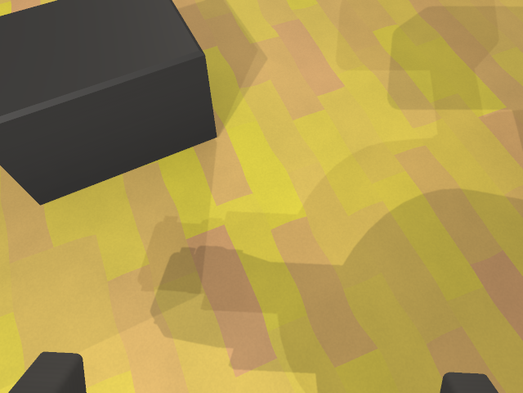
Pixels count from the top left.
Operator: Should the jaws be shifted right to match up with the block? True or false?
Robot: false
Operator: Does the spot at (462, 348) lie on the left-hand or right-hand side of the gripper?
Robot: right
Operator: Aligning with the spot at (141, 241). Lateral correction? Vertical correction?
Robot: left 4.8 cm; up 0.3 cm
Operator: How far left or right should I steer the arm to line up with the spot at (253, 35)?
Robot: left 0.8 cm
Operator: Along the approach direction, how far is the spot at (141, 241) past the fingertips?
Robot: 7.1 cm
Operator: Would the gripper still be short of the block after advancing 15 cm in the direction it points? True or false?
Robot: false
